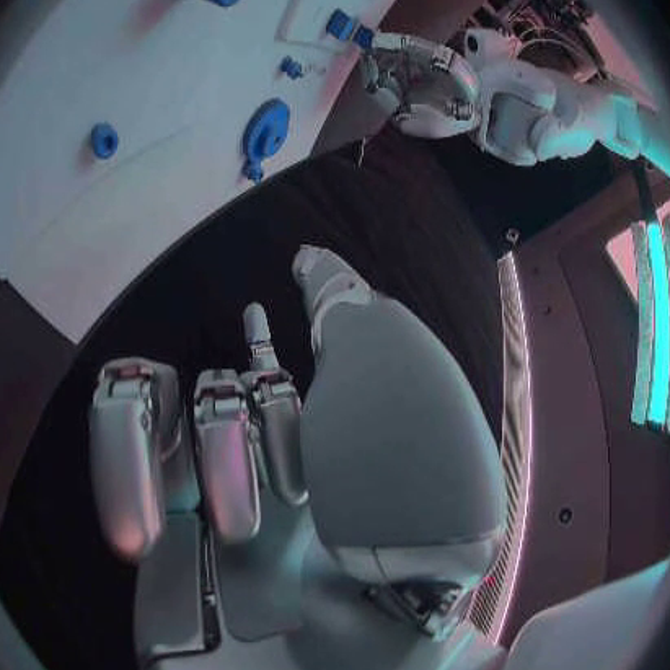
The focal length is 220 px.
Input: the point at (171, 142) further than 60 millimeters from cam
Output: yes
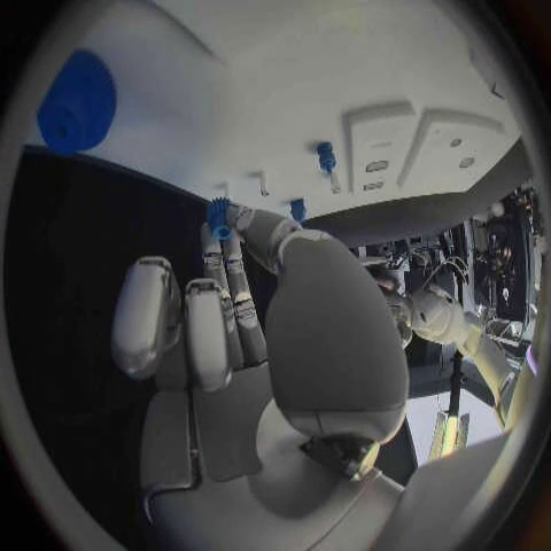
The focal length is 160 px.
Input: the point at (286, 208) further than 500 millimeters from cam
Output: no
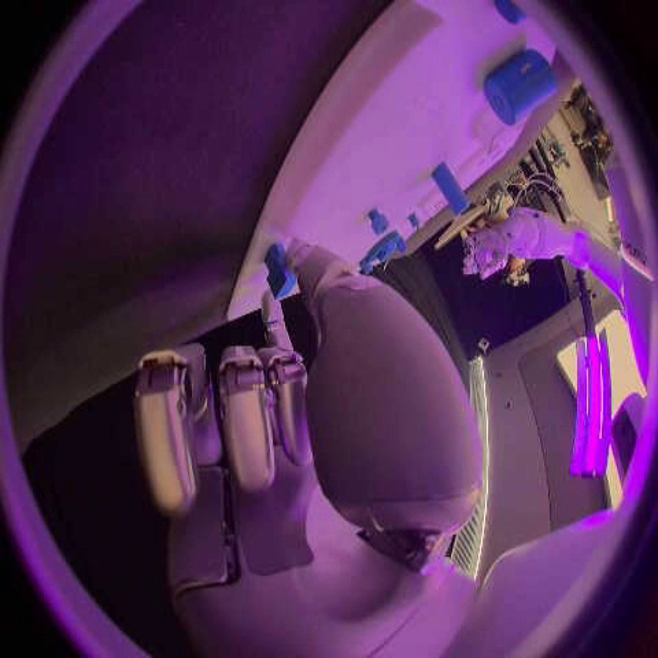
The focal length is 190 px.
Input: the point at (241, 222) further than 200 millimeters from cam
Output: no
